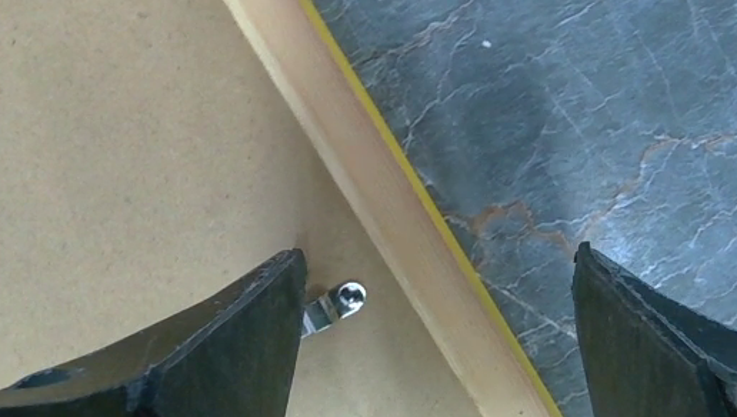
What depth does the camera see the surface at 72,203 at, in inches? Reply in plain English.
From the lens, the surface at 72,203 is about 6.6 in away.
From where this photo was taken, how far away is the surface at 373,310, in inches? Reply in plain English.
The photo places the surface at 373,310 at a depth of 6.4 in.
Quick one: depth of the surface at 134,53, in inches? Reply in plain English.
The depth at the surface at 134,53 is 6.3 in.
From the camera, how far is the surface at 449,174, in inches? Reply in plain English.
Relative to the camera, the surface at 449,174 sits at a depth of 6.3 in.
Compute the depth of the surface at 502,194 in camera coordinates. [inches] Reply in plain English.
The camera is separated from the surface at 502,194 by 6.2 in.
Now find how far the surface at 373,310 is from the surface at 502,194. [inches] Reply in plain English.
The surface at 502,194 and the surface at 373,310 sit about 1.8 in from each other.
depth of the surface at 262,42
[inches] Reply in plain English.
The distance between the lens and the surface at 262,42 is 5.8 in.
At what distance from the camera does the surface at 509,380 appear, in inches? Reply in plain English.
The surface at 509,380 has a depth from the camera of 5.7 in.
